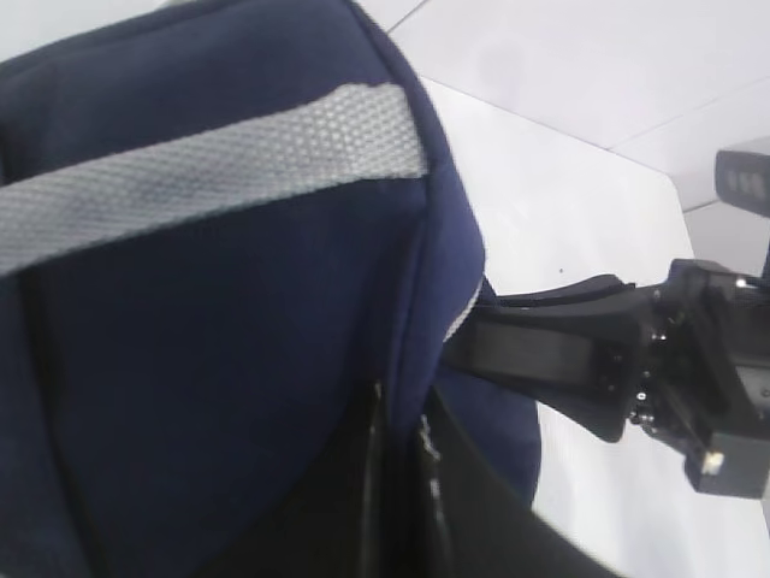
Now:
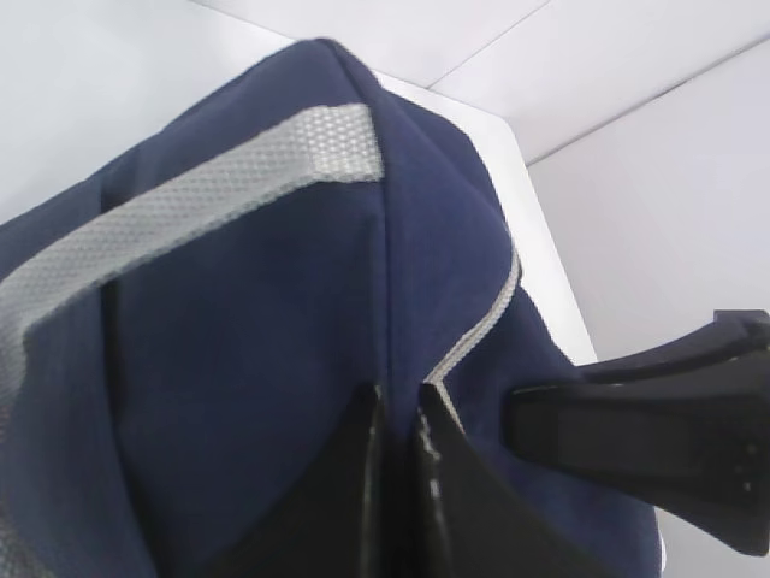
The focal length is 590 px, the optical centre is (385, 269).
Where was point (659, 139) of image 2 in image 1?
out of view
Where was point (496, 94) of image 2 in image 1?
[666, 156]
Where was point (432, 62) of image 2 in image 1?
[617, 131]
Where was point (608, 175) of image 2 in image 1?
[762, 234]
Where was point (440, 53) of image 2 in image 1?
[627, 125]
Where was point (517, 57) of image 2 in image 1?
[696, 128]
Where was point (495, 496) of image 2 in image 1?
on the gripper
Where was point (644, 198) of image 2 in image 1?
out of view
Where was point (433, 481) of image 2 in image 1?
on the gripper
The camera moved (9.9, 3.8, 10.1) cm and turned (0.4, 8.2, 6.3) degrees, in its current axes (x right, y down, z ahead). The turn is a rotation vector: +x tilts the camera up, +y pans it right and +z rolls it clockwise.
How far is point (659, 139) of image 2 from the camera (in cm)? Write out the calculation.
In image 1: out of view, so can't triangulate
Estimated depth ≈ 84.3 cm
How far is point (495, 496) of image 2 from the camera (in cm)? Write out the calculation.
In image 1: it moves with the camera, so can't triangulate
Estimated depth ≈ 7.8 cm
